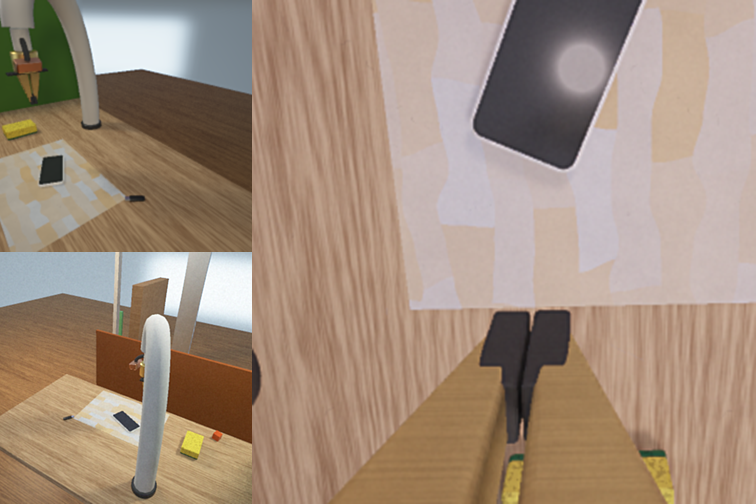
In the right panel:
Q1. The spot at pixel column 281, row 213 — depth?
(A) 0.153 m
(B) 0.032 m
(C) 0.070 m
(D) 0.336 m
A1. D

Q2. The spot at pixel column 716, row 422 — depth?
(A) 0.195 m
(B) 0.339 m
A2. B

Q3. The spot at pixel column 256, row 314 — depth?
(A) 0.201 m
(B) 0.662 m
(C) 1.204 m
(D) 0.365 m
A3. D

